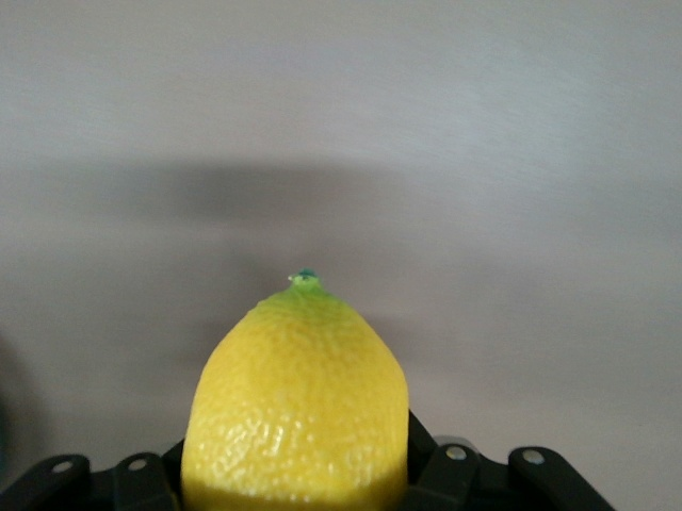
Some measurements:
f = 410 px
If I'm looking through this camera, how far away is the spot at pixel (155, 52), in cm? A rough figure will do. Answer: 21 centimetres.
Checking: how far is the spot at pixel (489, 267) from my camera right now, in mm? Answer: 231 millimetres.
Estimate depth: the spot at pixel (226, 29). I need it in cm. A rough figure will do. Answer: 21 centimetres.
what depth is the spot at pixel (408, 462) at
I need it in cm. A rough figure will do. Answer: 12 centimetres.
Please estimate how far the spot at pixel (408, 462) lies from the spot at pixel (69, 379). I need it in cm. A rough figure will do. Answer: 24 centimetres.
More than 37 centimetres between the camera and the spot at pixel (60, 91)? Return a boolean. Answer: False
